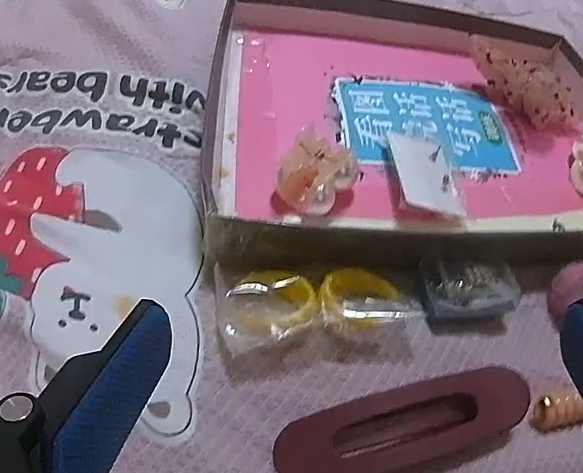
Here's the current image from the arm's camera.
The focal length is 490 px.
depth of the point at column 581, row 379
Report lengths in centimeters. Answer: It's about 9.2 cm away.
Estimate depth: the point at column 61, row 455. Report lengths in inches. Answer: The point at column 61, row 455 sits about 2.7 in away.
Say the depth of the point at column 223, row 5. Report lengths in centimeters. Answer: Its depth is about 36.8 cm.
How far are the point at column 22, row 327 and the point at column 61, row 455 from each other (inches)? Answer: I get 5.6 in.
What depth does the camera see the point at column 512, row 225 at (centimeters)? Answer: 27.7 cm from the camera.
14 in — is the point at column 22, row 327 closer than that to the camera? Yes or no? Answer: Yes
